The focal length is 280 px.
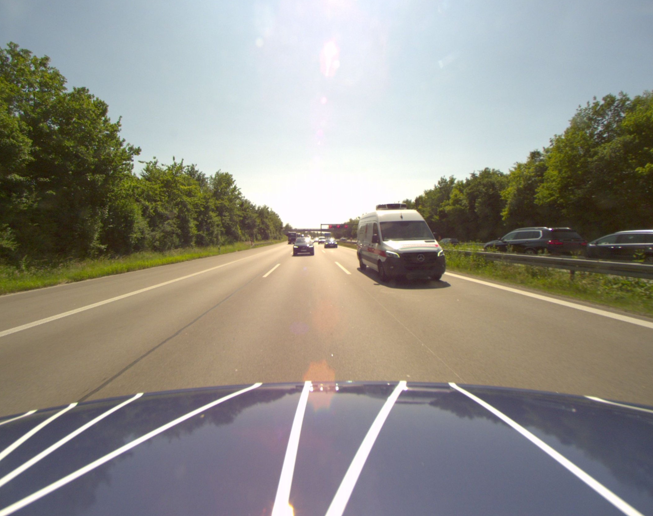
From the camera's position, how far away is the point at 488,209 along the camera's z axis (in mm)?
46059

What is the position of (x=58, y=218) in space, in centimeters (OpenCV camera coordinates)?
(-1530, -225, 1481)

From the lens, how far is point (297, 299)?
7621 millimetres

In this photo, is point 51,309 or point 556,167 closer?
point 51,309

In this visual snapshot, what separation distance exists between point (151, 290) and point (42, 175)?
13576mm

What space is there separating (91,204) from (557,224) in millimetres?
47173

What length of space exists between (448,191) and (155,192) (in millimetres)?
57646

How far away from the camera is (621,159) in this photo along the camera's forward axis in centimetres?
2608

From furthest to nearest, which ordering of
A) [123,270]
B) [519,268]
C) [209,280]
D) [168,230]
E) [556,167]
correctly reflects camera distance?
[556,167] → [168,230] → [123,270] → [209,280] → [519,268]

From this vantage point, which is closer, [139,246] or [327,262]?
[327,262]

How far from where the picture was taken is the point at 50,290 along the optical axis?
33.8 ft

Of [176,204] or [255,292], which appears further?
[176,204]

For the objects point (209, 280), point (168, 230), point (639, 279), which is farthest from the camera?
point (168, 230)

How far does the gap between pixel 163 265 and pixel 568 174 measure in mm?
39706

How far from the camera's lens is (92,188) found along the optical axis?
16.4 metres

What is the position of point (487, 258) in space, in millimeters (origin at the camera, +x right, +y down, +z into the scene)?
(6472, -18, 11866)

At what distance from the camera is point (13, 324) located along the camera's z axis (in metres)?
5.81

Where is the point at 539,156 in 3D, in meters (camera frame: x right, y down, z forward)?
(30.08, -14.58, 41.35)

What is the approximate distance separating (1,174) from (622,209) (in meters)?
46.5

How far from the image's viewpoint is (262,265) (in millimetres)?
17433

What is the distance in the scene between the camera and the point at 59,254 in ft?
50.9

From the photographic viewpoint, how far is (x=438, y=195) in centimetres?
6515

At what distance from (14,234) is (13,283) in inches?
123
